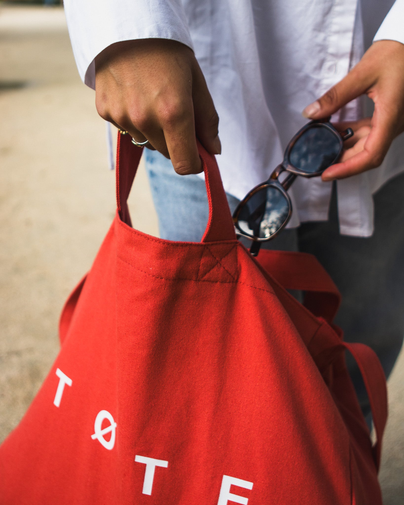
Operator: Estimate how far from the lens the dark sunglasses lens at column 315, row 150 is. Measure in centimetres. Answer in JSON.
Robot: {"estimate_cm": 54.6}
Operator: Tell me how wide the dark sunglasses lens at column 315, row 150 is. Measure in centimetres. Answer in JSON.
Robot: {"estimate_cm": 4.6}
